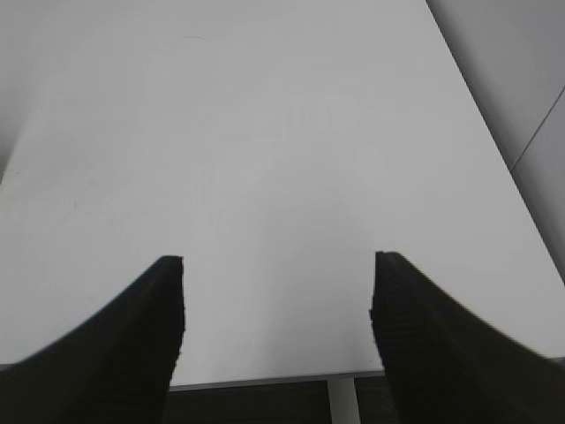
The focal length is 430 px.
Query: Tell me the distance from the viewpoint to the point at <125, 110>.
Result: Depth: 48.9 cm.
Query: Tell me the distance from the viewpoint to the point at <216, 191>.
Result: Depth: 42.4 cm.
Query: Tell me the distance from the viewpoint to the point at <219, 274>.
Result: Depth: 37.2 cm.
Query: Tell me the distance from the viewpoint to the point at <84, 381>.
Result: Depth: 6.6 cm.
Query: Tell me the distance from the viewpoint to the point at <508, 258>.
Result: Depth: 38.2 cm.
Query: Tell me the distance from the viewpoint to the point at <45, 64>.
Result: Depth: 53.4 cm.
